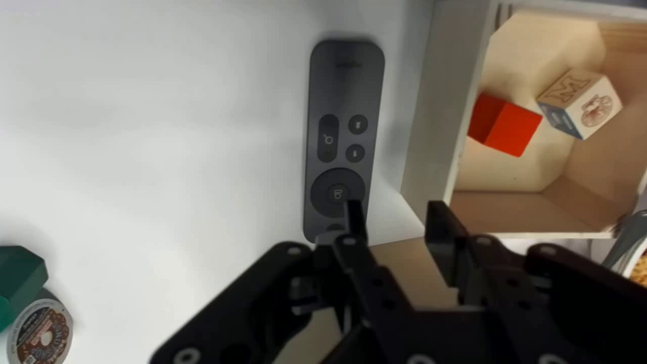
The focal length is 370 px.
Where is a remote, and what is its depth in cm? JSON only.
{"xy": [345, 91], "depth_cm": 22.7}
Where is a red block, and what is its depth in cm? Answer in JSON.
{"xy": [511, 129], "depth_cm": 22.6}
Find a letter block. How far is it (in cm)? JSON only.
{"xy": [581, 103], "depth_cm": 22.5}
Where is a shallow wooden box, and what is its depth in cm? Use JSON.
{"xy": [429, 116], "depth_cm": 22.5}
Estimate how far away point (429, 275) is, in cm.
24.7
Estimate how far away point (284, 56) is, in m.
0.220
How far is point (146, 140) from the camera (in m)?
0.229
